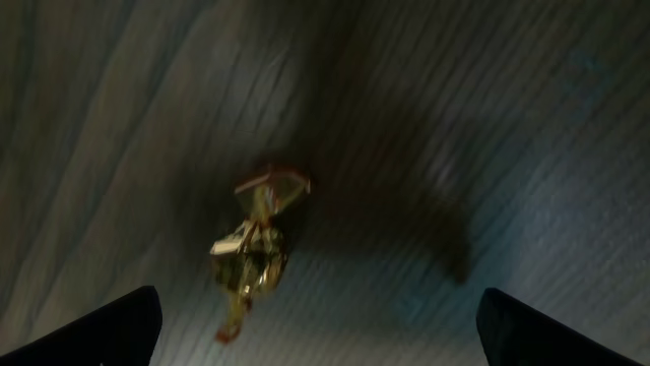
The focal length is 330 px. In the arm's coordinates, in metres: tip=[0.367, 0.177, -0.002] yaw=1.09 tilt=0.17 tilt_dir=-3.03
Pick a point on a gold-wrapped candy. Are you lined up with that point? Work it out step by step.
Gold-wrapped candy: pixel (252, 255)
Where the gripper would land: (328, 263)
Gap right in the image ≈ -0.022 m
Gap up in the image ≈ 0.009 m
Image right, in the arm's axes = (cos(yaw), sin(yaw)) = (cos(1.09), sin(1.09)) = (0.462, 0.887)
Image up, in the arm's axes = (-sin(yaw), cos(yaw)) = (-0.887, 0.462)
Move = gap right × image right + gap up × image up = -0.022 × (0.462, 0.887) + 0.009 × (-0.887, 0.462) = (-0.018, -0.015) m
Target = tip + move = (0.367, 0.177) + (-0.018, -0.015) = (0.349, 0.162) m
Length of the move = √((-0.018)² + (-0.015)²) = 0.023 m
Lined up (within 0.02 m)? 0.023 ≥ 0.02, so no
